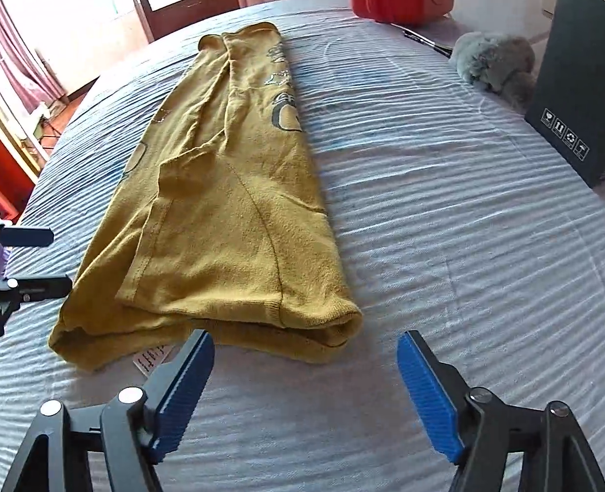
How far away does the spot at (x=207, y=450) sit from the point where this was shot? 0.131 meters.
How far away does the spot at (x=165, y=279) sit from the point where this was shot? 0.181 meters.
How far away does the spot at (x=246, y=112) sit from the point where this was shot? 0.283 meters.
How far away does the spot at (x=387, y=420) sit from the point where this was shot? 0.130 meters.
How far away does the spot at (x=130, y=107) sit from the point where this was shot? 0.399 meters.
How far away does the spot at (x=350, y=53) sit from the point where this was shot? 0.378 meters.
